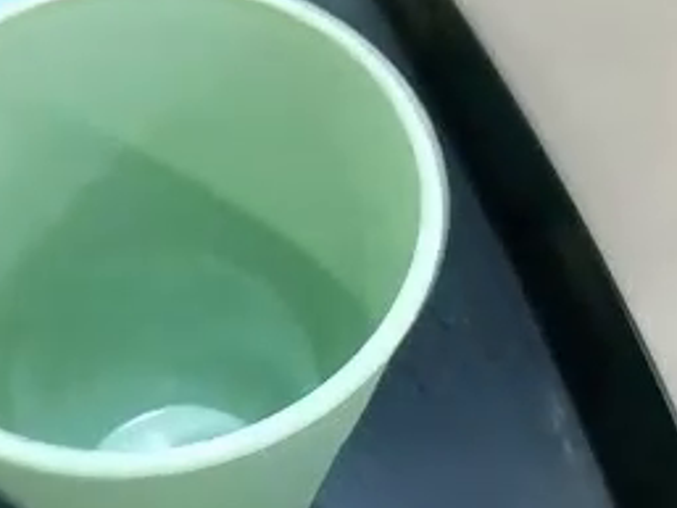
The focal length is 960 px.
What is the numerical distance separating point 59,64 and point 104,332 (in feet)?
0.287

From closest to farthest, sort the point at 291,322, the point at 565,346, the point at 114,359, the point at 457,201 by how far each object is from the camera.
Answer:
1. the point at 291,322
2. the point at 114,359
3. the point at 565,346
4. the point at 457,201

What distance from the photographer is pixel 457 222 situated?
0.337 meters

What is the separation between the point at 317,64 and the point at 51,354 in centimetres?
10.4

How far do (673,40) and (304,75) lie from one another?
29.9 cm

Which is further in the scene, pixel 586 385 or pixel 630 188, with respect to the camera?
pixel 630 188

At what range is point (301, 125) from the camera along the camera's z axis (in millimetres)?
170

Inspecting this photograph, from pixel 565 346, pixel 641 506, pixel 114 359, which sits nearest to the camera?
pixel 114 359

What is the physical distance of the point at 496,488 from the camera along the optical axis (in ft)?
0.938

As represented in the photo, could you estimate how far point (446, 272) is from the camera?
32.6 cm

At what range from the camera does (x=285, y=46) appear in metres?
0.160

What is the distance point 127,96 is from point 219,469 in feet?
0.278

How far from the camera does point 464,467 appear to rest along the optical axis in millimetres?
288

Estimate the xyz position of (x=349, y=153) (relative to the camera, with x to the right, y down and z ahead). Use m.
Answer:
(0.002, -0.017, 0.164)

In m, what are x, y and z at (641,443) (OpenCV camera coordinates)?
(0.095, 0.054, 0.282)

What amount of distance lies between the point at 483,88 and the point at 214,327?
154 mm

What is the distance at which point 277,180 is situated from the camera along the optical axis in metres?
0.186

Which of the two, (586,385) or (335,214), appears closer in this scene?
(335,214)

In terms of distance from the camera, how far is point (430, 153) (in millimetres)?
142

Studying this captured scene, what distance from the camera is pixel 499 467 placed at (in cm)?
28.9

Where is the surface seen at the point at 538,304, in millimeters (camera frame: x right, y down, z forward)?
(68, 15, 319)

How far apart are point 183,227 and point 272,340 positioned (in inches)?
1.69

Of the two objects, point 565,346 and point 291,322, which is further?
point 565,346
